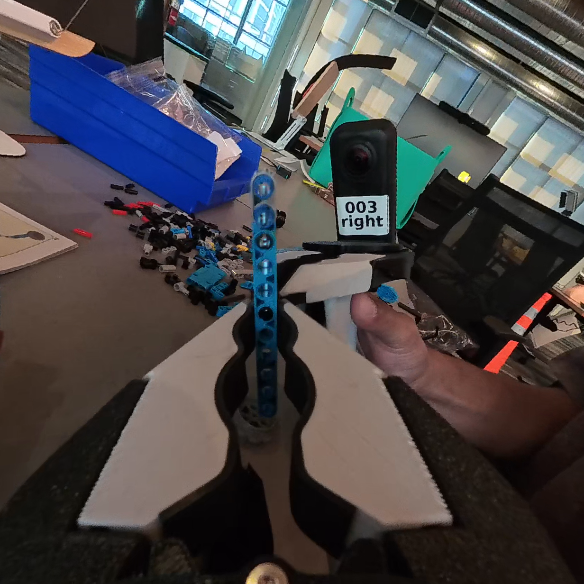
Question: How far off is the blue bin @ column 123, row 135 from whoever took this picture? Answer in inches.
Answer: The blue bin @ column 123, row 135 appears at a camera distance of 20.8 inches.

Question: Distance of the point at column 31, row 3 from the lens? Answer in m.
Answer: The distance between the lens and the point at column 31, row 3 is 0.376 meters.

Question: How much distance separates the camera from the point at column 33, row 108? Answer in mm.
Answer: In this image, the depth of the point at column 33, row 108 is roughly 545 millimeters.

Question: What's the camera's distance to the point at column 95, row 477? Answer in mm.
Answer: From where the picture was taken, the point at column 95, row 477 is about 65 millimeters away.

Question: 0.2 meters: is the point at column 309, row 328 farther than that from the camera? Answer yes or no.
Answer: no

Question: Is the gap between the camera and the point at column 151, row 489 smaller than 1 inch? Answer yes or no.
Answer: no

